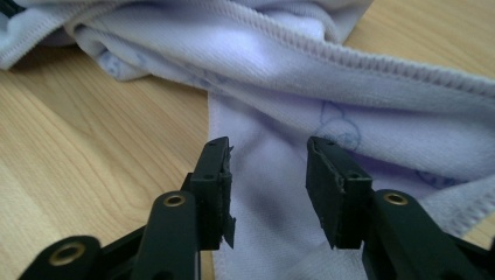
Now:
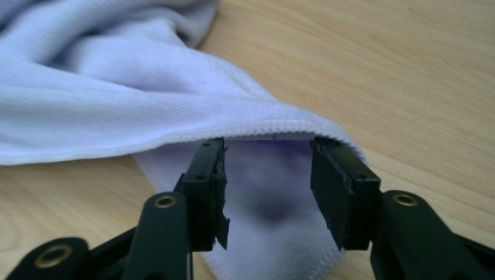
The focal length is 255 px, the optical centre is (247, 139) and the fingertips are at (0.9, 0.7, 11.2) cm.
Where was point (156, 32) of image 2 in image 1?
[309, 30]
